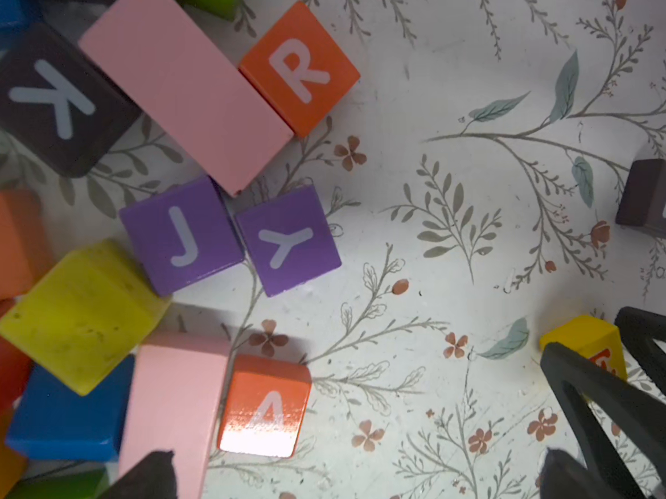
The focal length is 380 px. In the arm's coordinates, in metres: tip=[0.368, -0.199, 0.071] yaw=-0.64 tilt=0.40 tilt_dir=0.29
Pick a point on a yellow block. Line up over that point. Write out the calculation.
Yellow block: pixel (91, 310)
Spot straight below the gripper: (327, 356)
Gap right in the image ≈ -0.072 m
Gap up in the image ≈ 0.033 m
Image right, in the arm's axes = (cos(yaw), sin(yaw)) = (cos(-0.64), sin(-0.64)) = (0.802, -0.597)
Image up, in the arm's axes = (-sin(yaw), cos(yaw)) = (0.597, 0.802)
Move = gap right × image right + gap up × image up = -0.072 × (0.802, -0.597) + 0.033 × (0.597, 0.802) = (-0.038, 0.069) m
Goal = tip + move = (0.368, -0.199) + (-0.038, 0.069) = (0.330, -0.130) m
Distance to move = √((-0.038)² + 0.069²) = 0.079 m
Already lined up (within 0.02 m)? 0.079 ≥ 0.02, so no
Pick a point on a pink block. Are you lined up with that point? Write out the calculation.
Pink block: pixel (152, 50)
Spot straight below the gripper: (327, 356)
Gap right in the image ≈ -0.054 m
Gap up in the image ≈ 0.104 m
Image right, in the arm's axes = (cos(yaw), sin(yaw)) = (cos(-0.64), sin(-0.64)) = (0.802, -0.597)
Image up, in the arm's axes = (-sin(yaw), cos(yaw)) = (0.597, 0.802)
Move = gap right × image right + gap up × image up = -0.054 × (0.802, -0.597) + 0.104 × (0.597, 0.802) = (0.019, 0.116) m
Goal = tip + move = (0.368, -0.199) + (0.019, 0.116) = (0.387, -0.083) m
Distance to move = √(0.019² + 0.116²) = 0.118 m
Lined up (within 0.02 m)? 0.118 ≥ 0.02, so no
